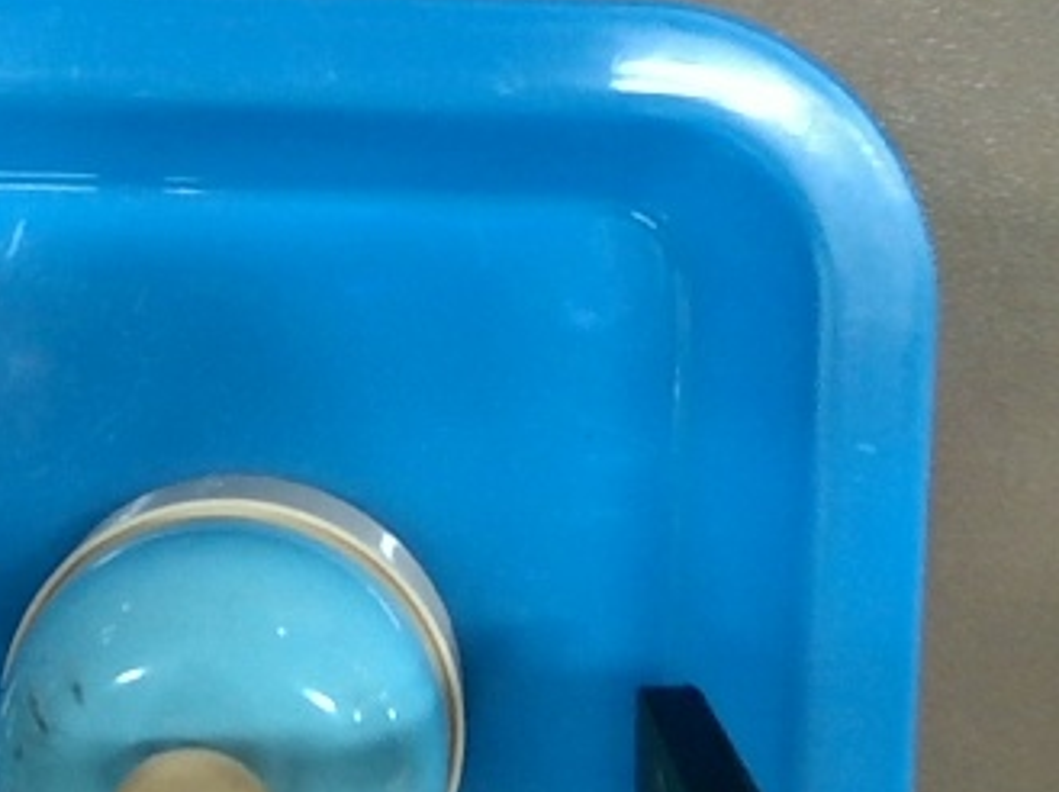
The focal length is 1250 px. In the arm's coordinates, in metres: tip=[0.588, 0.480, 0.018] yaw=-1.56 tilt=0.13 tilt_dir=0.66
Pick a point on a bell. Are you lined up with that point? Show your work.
Bell: at (230, 735)
Going straight down, the gripper lands at: (269, 712)
Offset right in the image ≈ -0.002 m
Offset up in the image ≈ 0.006 m
Image right, in the arm's axes = (cos(yaw), sin(yaw)) = (cos(-1.56), sin(-1.56)) = (0.011, -1.000)
Image up, in the arm's axes = (-sin(yaw), cos(yaw)) = (1.000, 0.011)
Move = offset right · image right + offset up · image up = -0.002 · (0.011, -1.000) + 0.006 · (1.000, 0.011) = (0.006, 0.002) m
Goal = tip + move = (0.588, 0.480) + (0.006, 0.002) = (0.594, 0.482) m
Length of the move = √(0.006² + 0.002²) = 0.006 m
Lined up (within 0.02 m)? 0.006 < 0.02, so yes
